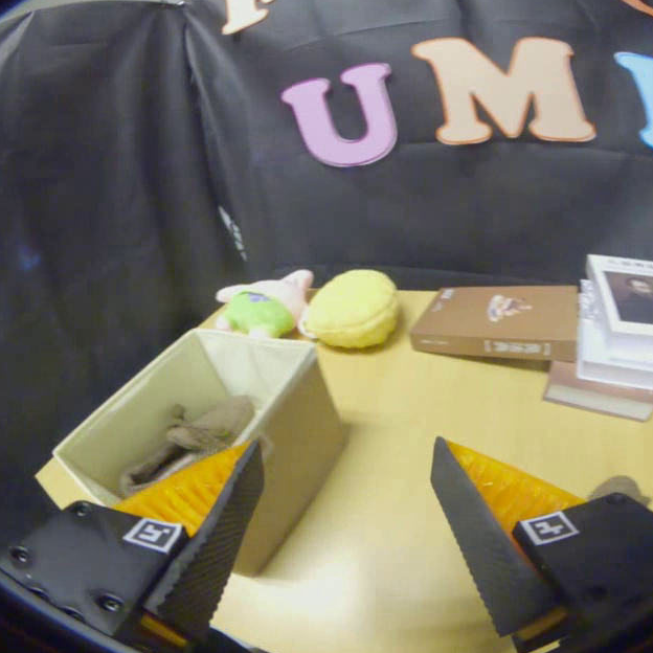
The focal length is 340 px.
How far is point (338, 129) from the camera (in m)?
0.765
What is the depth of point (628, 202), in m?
0.543
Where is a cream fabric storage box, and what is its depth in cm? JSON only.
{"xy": [219, 364], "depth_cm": 44.6}
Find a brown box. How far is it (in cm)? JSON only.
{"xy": [502, 320], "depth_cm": 50.1}
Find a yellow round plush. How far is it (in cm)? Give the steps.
Location: (354, 307)
Edges: (309, 309), (398, 309)
Size in the image = 398 − 309 = 89 px
Actual size ≈ 15.1 cm
Depth = focal length × actual size / size in the image = 340 × 15.1 / 89 = 57.7 cm
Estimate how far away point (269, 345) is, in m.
0.368
